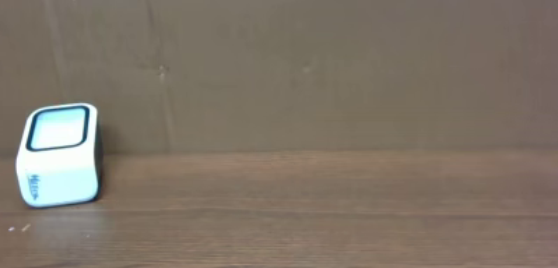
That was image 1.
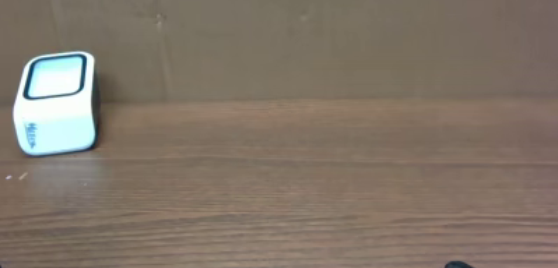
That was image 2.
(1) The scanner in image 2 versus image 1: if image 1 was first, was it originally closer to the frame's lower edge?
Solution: Yes
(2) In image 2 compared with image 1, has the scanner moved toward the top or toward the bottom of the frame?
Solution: Toward the top
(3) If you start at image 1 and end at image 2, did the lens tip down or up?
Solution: Down
